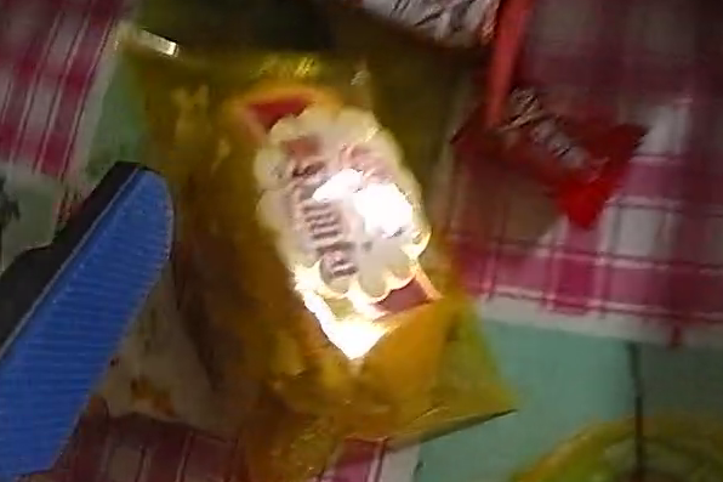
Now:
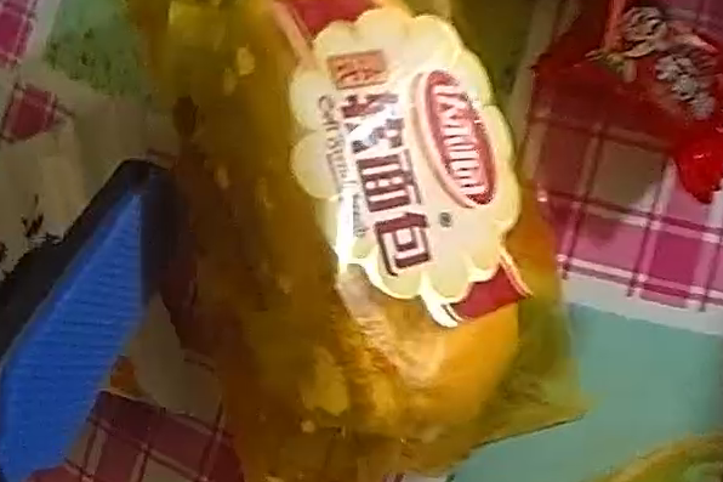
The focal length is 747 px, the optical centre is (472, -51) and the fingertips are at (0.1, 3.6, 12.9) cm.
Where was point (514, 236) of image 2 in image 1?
[431, 261]
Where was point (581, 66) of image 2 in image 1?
[482, 137]
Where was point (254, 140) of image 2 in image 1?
[232, 199]
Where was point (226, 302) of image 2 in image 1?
[224, 323]
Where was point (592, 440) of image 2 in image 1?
[526, 429]
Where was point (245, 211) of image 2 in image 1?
[229, 248]
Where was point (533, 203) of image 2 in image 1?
[445, 238]
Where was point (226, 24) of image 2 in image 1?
[212, 125]
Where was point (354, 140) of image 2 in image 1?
[300, 193]
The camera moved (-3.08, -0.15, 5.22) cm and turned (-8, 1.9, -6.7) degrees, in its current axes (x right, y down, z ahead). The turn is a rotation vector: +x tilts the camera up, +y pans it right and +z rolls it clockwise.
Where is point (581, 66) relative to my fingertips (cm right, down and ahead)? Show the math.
Same point in image 1: (482, 137)
Lens distortion: small
With the camera's turn undone = (482, 137) rotated by (8, -1.9, 6.7) degrees = (442, 28)
Disparity in x = 442 − 581 = -139 px
Pixels from centre = 442 − 472 = -30 px
Depth = (focal length × move right − pixels from centre × move ahead) ÷ disparity = (747 × (-3.08) − (-30) × 5.22) ÷ (-139) = (-2300.76 − (-156.6)) ÷ (-139) = -2144.16 ÷ (-139) = 15.4 cm
Right of the camera = (x − centre x) × depth ÷ focal length = (581 − 472) × 15.4 ÷ 747 = 2.2 cm
Down from the camera = (y − centre y) × depth ÷ focal length = (66 − (-51)) × 15.4 ÷ 747 = 2.4 cm
Offset = (right, down, depth) − fingertips = (2.2, 2.4, 15.4) − (0.1, 3.6, 12.9) = (2.1, -1.2, 2.5) cm
Would the fingertips close on that exact spot? no
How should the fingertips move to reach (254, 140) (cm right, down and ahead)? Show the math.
Same point in image 1: (232, 199)
Lens distortion: too large to triangulate
Depth by eye ≈ 11.1 cm
Right of the camera ≈ -3.4 cm
Down from the camera ≈ 3.0 cm
Offset = (right, down, depth) − fingertips = (-3.4, 3.0, 11.1) − (0.1, 3.6, 12.9) = (-3.5, -0.6, -1.8) cm
Would the fingertips close on that exact spot? maybe
